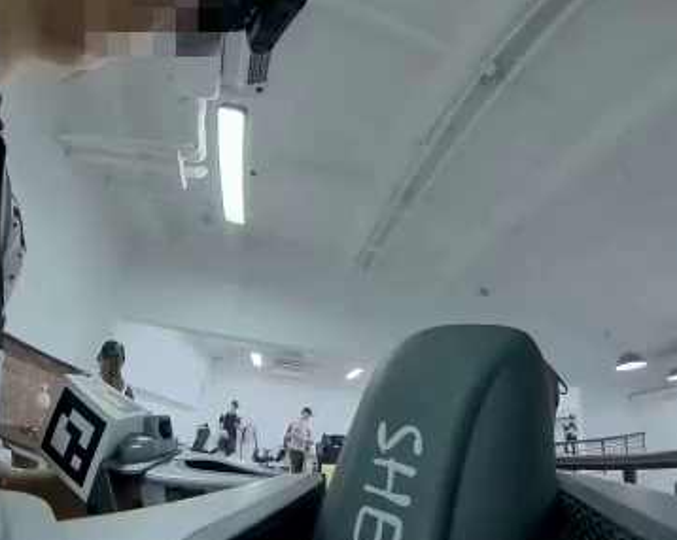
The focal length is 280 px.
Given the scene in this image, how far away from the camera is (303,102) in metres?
2.404

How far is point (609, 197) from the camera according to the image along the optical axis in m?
2.340

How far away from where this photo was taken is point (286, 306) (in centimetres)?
385.6

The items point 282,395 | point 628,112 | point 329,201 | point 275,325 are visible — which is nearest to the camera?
point 628,112

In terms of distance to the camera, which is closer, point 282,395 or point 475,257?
point 475,257

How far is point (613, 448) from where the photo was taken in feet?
12.544

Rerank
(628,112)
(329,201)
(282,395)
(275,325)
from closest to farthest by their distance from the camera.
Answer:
(628,112) < (329,201) < (275,325) < (282,395)

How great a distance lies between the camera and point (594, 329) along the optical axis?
4.330m

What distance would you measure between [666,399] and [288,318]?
9431 mm

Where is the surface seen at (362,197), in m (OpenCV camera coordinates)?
(0.233, -0.785, 3.163)

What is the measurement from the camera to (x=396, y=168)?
8.856ft

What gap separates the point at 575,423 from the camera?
13.654 feet

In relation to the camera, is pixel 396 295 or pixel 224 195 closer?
pixel 224 195

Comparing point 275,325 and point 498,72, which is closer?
point 498,72

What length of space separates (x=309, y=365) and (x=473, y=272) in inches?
211.49

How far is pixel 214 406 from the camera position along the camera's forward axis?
7.300 metres

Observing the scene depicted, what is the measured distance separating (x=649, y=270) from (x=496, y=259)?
2627mm

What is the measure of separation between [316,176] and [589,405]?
7020 millimetres

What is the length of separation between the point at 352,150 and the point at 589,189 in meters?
2.550

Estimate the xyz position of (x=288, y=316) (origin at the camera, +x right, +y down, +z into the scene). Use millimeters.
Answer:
(-656, 581, 3801)

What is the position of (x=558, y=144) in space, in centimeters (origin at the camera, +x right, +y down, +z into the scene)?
(195.7, -133.3, 217.6)

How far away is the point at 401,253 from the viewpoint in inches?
159.42

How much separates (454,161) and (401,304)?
2.150 m
